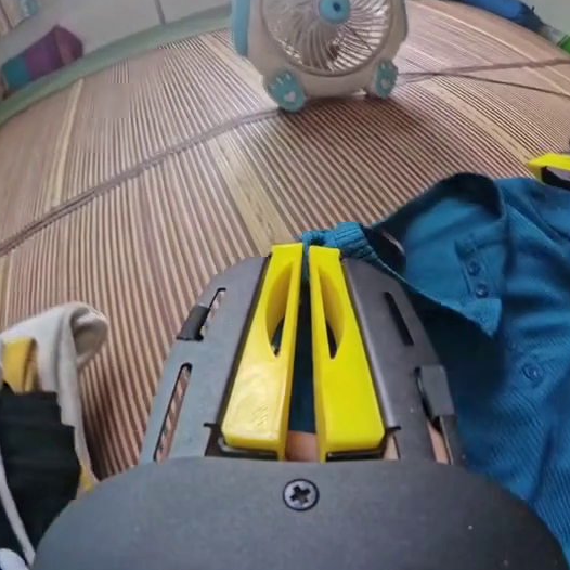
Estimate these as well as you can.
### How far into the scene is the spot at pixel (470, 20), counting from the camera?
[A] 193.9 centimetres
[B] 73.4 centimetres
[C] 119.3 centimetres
B

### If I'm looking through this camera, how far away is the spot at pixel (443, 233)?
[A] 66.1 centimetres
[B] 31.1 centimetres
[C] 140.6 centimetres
B

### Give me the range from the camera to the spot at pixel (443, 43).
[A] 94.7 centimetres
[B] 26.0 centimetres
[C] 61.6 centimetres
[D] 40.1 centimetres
C

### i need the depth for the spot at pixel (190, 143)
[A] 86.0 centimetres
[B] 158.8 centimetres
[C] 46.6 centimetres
C

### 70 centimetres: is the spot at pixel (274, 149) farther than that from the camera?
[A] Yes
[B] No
B

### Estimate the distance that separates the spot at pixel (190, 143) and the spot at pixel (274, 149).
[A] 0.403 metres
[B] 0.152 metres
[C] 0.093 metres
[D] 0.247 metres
B

